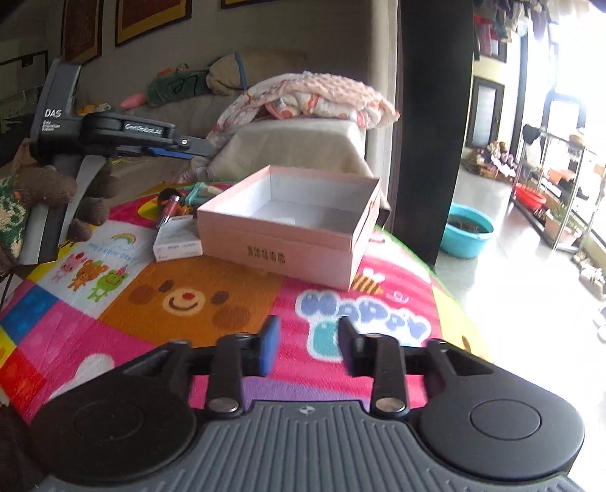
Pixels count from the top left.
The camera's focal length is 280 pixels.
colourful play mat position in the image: (212, 299)
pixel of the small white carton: (178, 242)
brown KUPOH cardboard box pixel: no brown KUPOH cardboard box in this image
